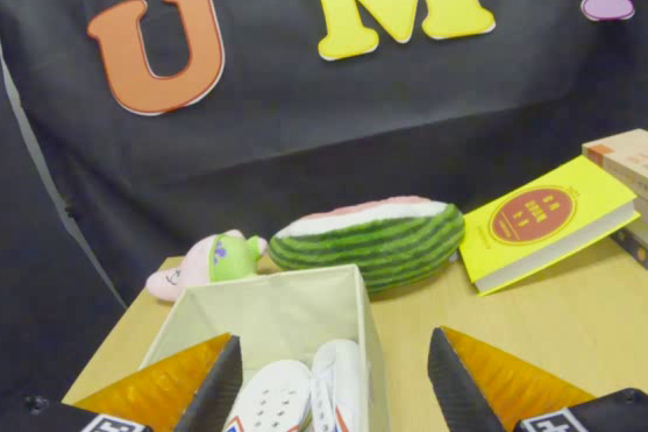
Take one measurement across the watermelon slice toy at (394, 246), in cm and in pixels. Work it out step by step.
Physical size: about 27.5 cm
Edge pixels: (281, 269), (463, 233)
Size in pixels = sqrt((463 - 281)^2 + (269 - 233)^2) = 186 px
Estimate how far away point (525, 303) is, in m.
0.443
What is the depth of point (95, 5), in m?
0.650
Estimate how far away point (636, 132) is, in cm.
60.3
